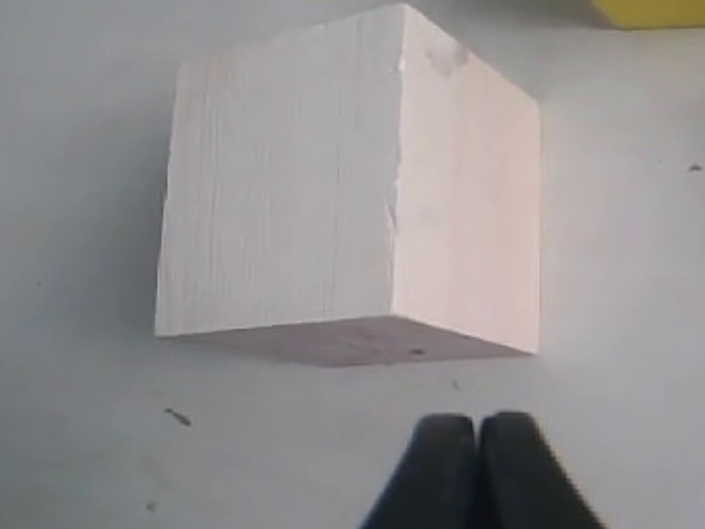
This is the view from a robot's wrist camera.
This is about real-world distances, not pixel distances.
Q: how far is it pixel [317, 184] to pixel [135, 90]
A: around 19.8 centimetres
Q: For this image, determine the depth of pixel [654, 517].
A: around 26.7 centimetres
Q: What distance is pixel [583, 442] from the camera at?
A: around 28.3 centimetres
